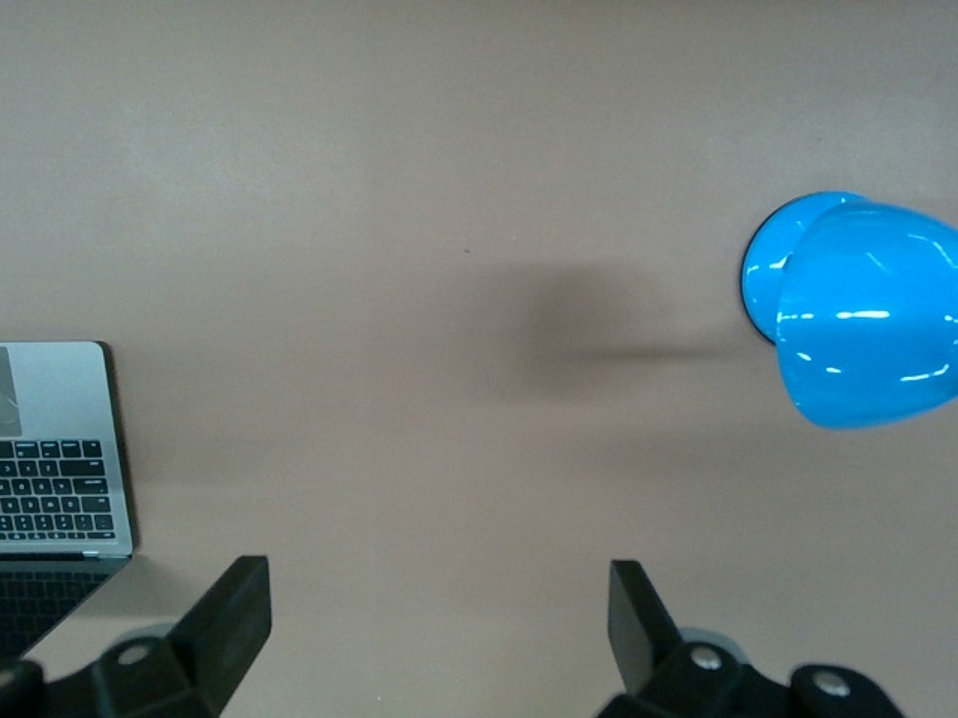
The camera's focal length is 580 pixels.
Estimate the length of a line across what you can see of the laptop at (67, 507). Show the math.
True size ≈ 23.3 cm
Endpoints: (67, 341), (67, 615)
Size in the image = 615 - 341 = 274 px
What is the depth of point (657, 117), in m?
0.48
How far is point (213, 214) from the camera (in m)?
0.50
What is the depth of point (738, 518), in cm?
55.7
